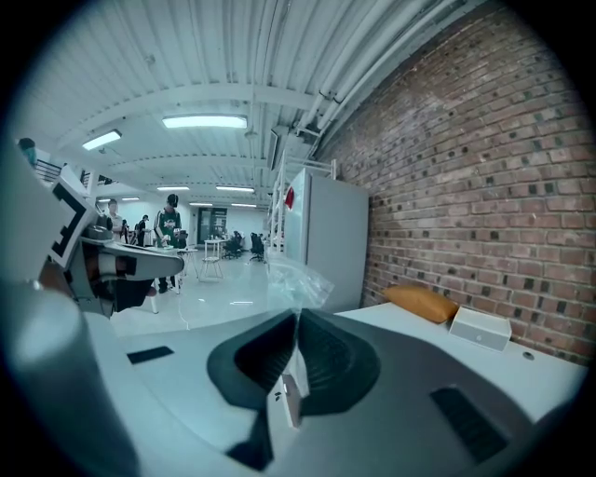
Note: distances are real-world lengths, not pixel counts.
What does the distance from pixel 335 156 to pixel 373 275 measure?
1505 millimetres

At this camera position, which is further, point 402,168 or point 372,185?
point 372,185

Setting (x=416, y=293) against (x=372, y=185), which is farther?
(x=372, y=185)

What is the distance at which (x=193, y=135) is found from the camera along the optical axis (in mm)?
1939

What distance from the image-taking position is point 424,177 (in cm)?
61.9

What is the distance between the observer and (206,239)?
3868mm

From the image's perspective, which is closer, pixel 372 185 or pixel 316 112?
pixel 372 185

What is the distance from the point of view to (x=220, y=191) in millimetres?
3914

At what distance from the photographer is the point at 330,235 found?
0.90 metres

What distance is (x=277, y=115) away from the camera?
5.703 ft

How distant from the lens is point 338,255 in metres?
0.93

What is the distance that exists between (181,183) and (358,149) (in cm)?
514.6

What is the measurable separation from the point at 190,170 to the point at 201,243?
2230mm

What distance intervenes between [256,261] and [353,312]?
4314 millimetres

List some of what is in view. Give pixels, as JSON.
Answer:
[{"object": "clear plastic bag", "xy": [298, 278]}]

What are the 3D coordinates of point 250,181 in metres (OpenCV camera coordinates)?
(-1.535, -1.826, 4.098)

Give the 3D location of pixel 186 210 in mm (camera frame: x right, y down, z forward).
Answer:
(-3589, -924, 3702)

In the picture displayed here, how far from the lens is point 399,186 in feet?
2.60
